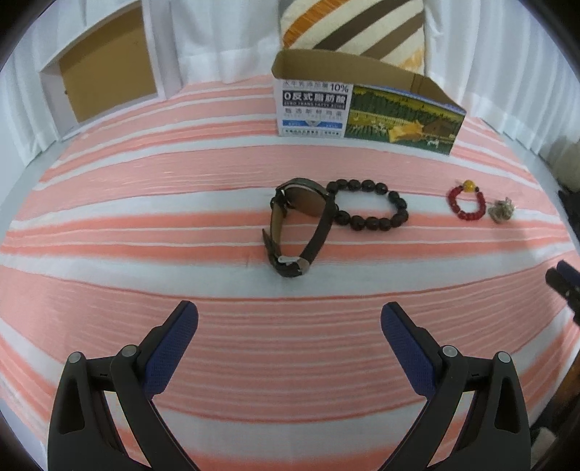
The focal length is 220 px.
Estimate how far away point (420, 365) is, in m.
0.062
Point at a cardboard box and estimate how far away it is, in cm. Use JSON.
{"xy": [327, 94], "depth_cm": 21.4}
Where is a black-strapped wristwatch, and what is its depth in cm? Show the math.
Position in the image: (303, 195)
Edge pixels: (276, 270), (315, 181)
Apparent size = sqrt((315 - 276)**2 + (270 - 181)**2) = 97 px
Actual size ~ 6.8 cm
Distance from the camera = focal length * actual size / apparent size = 220 * 6.8 / 97 = 15.4 cm
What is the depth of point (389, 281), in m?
0.150
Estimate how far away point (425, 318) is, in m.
0.131
